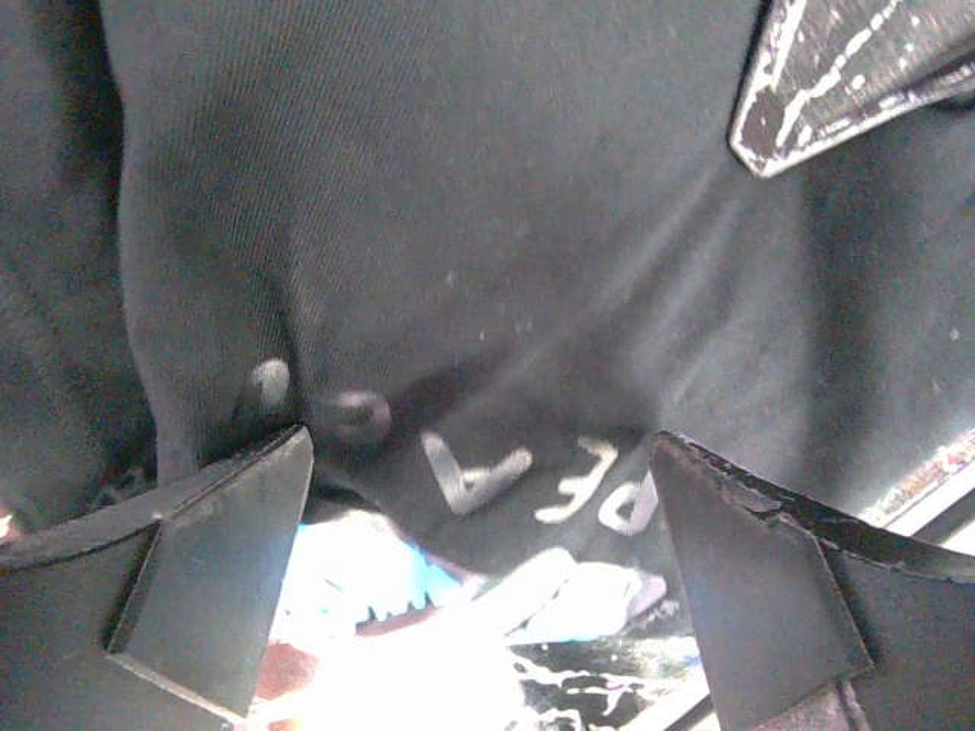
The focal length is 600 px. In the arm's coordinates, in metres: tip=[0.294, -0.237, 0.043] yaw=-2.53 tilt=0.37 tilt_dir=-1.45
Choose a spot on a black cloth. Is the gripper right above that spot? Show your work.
Black cloth: pixel (482, 213)
Going straight down, the gripper lands at: (476, 429)
Error right in the picture ≈ 0.001 m
Error up in the picture ≈ 0.057 m
Picture right, in the arm's axes = (cos(yaw), sin(yaw)) = (cos(-2.53), sin(-2.53)) = (-0.819, -0.574)
Picture up, in the arm's axes = (-sin(yaw), cos(yaw)) = (0.574, -0.819)
Move = error right · picture right + error up · picture up = 0.001 · (-0.819, -0.574) + 0.057 · (0.574, -0.819) = (0.032, -0.047) m
Target = tip + move = (0.294, -0.237) + (0.032, -0.047) = (0.326, -0.284) m
Distance to move = √(0.032² + (-0.047)²) = 0.057 m
Lined up (within 0.02 m)? 0.057 ≥ 0.02, so no
